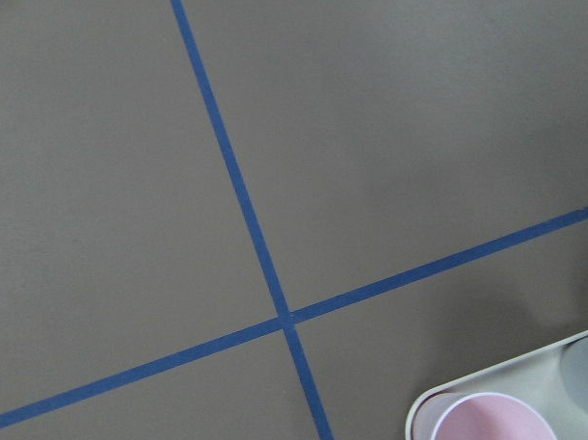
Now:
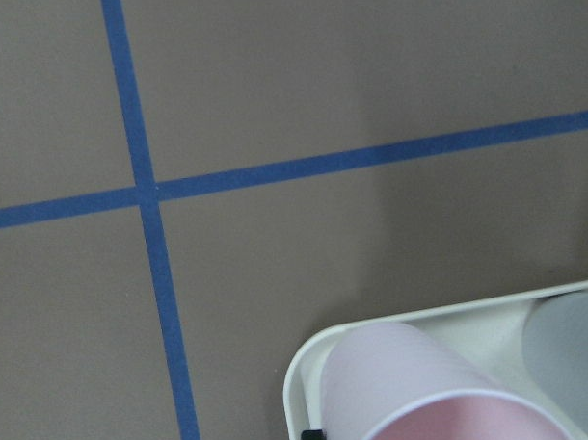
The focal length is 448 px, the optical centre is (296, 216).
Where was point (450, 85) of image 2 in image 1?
[511, 219]
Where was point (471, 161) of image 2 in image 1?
[542, 264]
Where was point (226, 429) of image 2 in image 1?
out of view
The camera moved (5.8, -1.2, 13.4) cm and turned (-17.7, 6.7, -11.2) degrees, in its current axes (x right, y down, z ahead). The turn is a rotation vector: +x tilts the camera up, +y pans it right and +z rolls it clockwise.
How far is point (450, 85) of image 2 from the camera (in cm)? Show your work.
In image 1: (511, 219)
Lens distortion: small
Without the rotation = (511, 219) rotated by (17.7, -6.7, 11.2) degrees = (464, 118)
Disparity in y = 118 - 85 = 33 px
Pixels from centre = 118 - 216 = -98 px
Depth = (focal length * move down - pixels from centre * move ahead) / disparity = (448 * (-1.2) - (-98) * 13.4) / 33 = (-537.6 - (-1313.2)) / 33 = 775.6 / 33 = 23.5 cm
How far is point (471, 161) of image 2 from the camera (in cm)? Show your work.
In image 1: (542, 264)
Lens distortion: small
Without the rotation = (542, 264) rotated by (17.7, -6.7, 11.2) degrees = (478, 166)
Disparity in x = 478 - 471 = 7 px, too small to triangulate
Depth: about 24.1 cm
